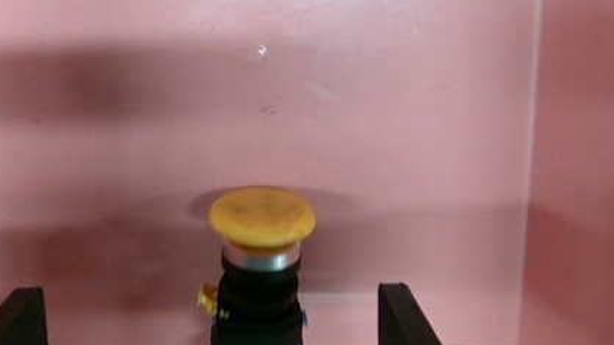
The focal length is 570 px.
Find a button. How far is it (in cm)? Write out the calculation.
Position in the image: (260, 303)
Endpoints: (199, 297), (298, 302)
Span in pixels = sqrt((298 - 199)**2 + (302 - 297)**2) = 99 px
True span ~ 3.8 cm
Distance from the camera = focal length * true span / span in pixels = 570 * 3.8 / 99 = 21.9 cm
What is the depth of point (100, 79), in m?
0.215
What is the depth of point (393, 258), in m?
0.229
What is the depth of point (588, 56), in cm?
18.6
